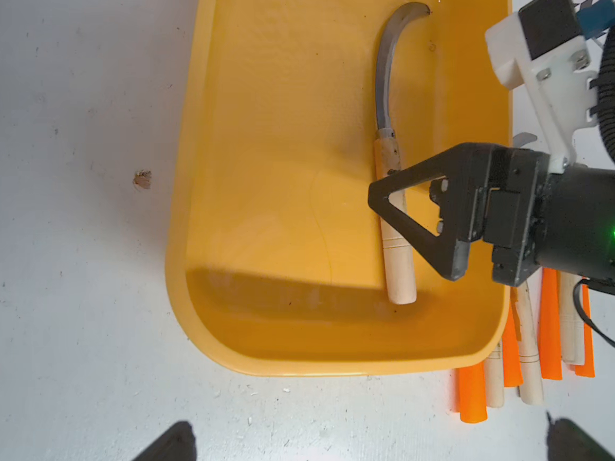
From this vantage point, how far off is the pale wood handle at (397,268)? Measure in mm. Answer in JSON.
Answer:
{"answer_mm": 276}
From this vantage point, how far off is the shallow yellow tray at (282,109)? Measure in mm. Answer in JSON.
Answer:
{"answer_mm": 270}
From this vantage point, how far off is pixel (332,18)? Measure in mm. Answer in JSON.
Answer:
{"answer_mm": 295}
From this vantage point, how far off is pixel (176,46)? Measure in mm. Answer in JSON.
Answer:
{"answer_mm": 240}
